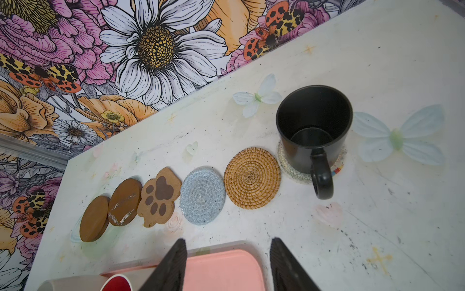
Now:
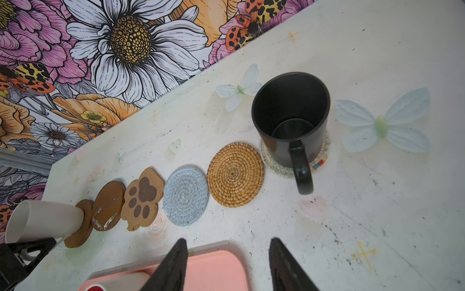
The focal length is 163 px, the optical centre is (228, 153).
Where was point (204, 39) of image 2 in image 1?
[224, 49]
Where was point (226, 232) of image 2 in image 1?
[242, 232]
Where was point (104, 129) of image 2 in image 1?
[120, 129]
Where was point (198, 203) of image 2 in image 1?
[215, 204]
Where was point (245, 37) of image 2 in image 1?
[263, 48]
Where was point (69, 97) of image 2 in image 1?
[93, 97]
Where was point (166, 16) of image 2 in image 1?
[191, 27]
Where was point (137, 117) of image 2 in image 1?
[154, 119]
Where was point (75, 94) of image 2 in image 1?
[99, 95]
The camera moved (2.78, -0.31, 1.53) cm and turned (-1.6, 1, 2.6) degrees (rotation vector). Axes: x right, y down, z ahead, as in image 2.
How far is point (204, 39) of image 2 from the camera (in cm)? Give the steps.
Match in image 1: (224, 49)
Lens distortion: small, but non-square pixels can throw off triangulation
Estimated depth ≈ 38.9 cm
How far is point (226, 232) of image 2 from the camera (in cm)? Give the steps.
Match in image 1: (242, 232)
Lens distortion: small, but non-square pixels can throw off triangulation
Estimated depth ≈ 26.3 cm
